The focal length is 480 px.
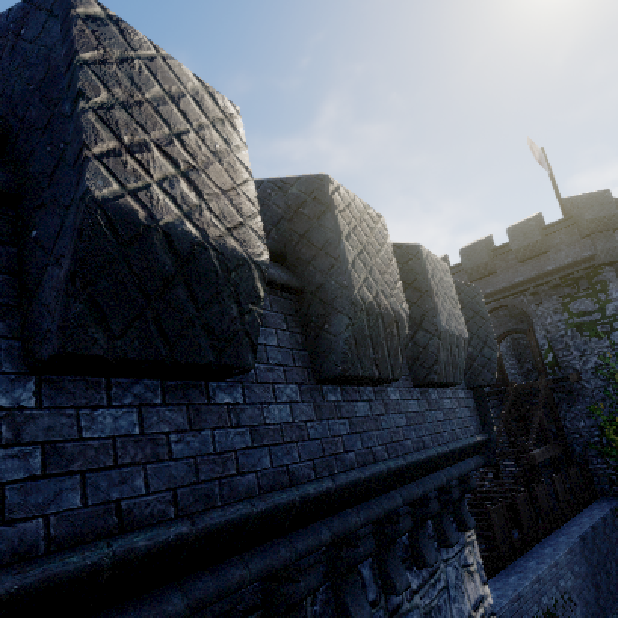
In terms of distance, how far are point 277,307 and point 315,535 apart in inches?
71.0

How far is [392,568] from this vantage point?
16.7ft

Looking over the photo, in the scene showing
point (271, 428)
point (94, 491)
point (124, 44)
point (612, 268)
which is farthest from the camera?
point (612, 268)

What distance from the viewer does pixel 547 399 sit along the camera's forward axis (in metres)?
24.2

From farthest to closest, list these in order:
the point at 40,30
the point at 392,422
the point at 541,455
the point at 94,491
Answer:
the point at 541,455, the point at 392,422, the point at 40,30, the point at 94,491

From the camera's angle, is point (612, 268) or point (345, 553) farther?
point (612, 268)

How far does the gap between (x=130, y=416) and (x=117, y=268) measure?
80 cm

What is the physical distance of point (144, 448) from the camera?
239cm

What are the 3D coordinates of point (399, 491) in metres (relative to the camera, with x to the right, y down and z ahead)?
(0.94, 1.97, 5.23)

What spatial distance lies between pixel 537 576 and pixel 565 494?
7.48 m

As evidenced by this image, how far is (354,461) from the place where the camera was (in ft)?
14.2

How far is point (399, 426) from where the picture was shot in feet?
18.1

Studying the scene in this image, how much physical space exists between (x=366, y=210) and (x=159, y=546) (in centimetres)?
377

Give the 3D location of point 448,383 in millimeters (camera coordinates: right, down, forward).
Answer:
(1820, 1012, 6746)

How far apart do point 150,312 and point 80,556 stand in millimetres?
1114

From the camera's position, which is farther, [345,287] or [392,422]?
[392,422]

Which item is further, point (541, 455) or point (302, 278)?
point (541, 455)

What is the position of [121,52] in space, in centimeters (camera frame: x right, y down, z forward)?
(-95, -129, 242)

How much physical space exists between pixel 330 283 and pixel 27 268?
8.51 feet

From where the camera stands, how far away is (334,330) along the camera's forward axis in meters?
4.12

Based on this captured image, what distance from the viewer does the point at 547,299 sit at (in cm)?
2512

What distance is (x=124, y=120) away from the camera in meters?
2.27

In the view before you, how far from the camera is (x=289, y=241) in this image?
4.49 meters
